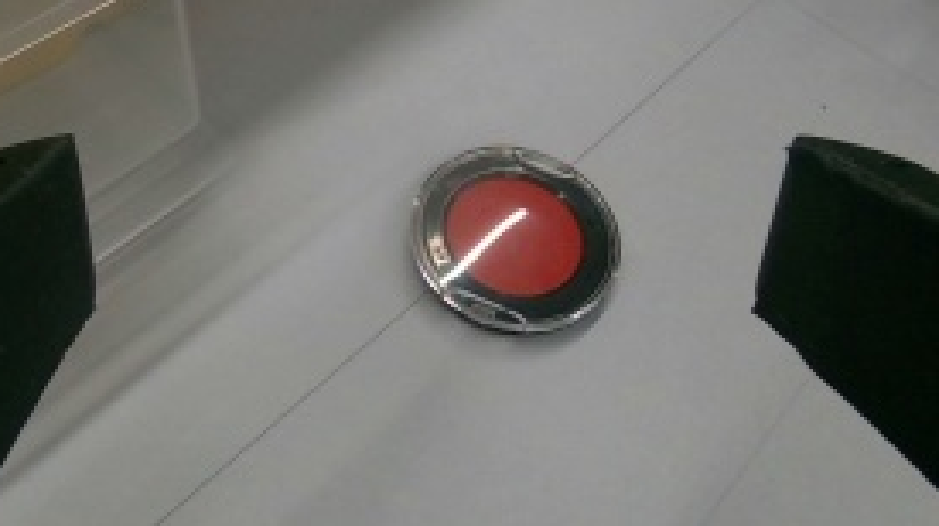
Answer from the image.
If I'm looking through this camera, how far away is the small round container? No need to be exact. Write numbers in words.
Two hundred eighteen millimetres
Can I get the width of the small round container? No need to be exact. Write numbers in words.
Sixty-one millimetres
